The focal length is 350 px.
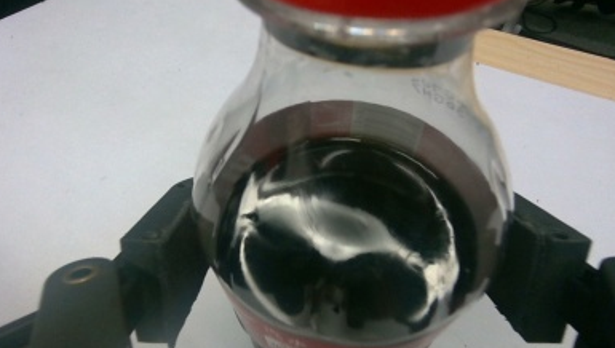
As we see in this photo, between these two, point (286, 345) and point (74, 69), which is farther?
point (74, 69)

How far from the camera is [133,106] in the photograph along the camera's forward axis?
0.825 ft

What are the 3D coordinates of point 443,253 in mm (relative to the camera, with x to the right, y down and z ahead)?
(26, 15, 68)

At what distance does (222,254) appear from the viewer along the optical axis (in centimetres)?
7.1

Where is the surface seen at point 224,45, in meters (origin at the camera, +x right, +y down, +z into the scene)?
(-0.073, -0.113, 0.303)

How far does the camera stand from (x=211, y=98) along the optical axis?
0.837ft

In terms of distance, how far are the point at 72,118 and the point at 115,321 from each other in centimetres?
24.4

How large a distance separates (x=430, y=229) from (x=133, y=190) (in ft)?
0.603

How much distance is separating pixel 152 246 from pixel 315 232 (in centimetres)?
3.2

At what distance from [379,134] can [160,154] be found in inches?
7.23

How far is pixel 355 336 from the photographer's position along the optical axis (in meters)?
0.064

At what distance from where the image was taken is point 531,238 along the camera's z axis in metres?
0.072

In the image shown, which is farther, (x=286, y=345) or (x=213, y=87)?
(x=213, y=87)

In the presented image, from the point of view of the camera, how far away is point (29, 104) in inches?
10.02

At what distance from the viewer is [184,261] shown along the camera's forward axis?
0.244 feet

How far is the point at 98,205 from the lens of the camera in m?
0.195

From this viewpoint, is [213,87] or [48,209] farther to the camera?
[213,87]
